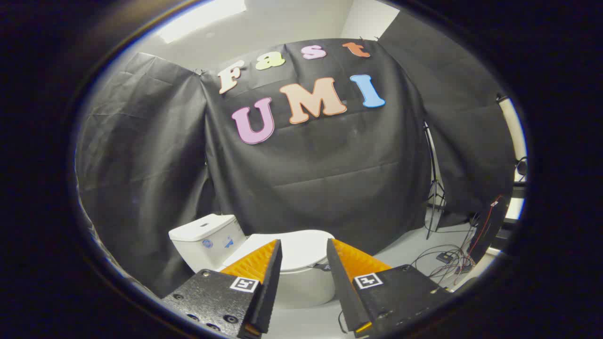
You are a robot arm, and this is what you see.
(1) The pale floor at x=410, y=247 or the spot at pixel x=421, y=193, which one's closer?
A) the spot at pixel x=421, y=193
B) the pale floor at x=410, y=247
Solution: B
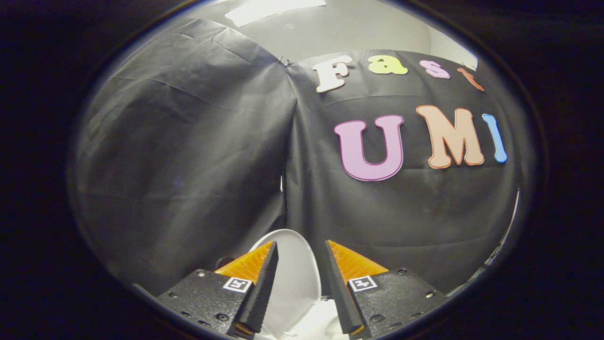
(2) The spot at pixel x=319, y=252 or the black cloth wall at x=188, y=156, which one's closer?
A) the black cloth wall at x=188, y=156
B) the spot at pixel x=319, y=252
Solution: A
